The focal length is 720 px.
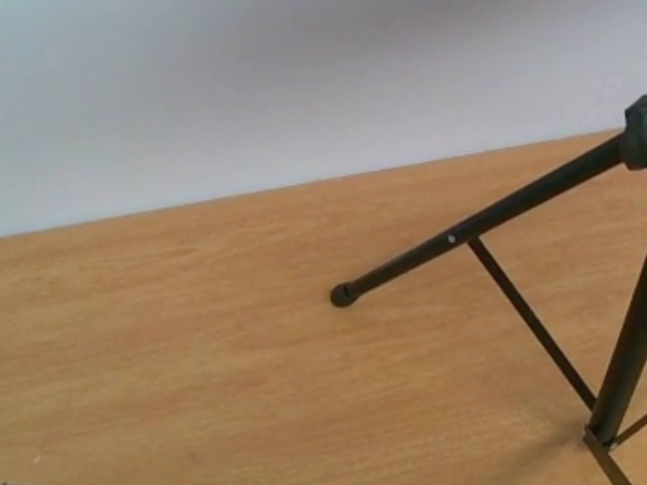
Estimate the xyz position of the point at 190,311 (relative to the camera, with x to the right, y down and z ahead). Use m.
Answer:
(-0.103, 0.055, 0.573)

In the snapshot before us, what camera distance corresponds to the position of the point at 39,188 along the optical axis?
63.1 centimetres

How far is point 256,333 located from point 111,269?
5.82 inches

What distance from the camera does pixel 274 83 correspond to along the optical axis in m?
0.621

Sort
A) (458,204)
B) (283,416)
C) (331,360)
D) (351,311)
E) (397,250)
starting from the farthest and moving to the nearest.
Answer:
(458,204) > (397,250) > (351,311) > (331,360) > (283,416)

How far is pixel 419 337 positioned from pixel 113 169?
0.301 m

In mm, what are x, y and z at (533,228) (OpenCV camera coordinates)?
(188, -12, 631)

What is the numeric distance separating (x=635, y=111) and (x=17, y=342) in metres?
0.464

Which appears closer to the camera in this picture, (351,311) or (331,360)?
(331,360)

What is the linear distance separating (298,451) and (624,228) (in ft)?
1.174

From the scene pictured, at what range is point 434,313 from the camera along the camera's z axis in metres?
0.558

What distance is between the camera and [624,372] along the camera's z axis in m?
0.393

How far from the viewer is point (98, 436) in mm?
489

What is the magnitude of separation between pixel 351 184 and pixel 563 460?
335 millimetres

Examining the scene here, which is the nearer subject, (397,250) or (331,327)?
(331,327)

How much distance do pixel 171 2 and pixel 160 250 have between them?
0.201 m

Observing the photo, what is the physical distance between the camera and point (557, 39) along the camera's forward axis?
0.662m

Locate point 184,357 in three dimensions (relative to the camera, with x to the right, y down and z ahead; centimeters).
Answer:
(-10.1, 8.5, 53.7)

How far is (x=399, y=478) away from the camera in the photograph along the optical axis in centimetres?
45.0

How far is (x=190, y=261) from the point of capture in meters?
0.617

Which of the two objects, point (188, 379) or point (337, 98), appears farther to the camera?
point (337, 98)

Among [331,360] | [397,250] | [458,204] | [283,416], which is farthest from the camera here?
[458,204]

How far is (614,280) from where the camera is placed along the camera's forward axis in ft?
1.885
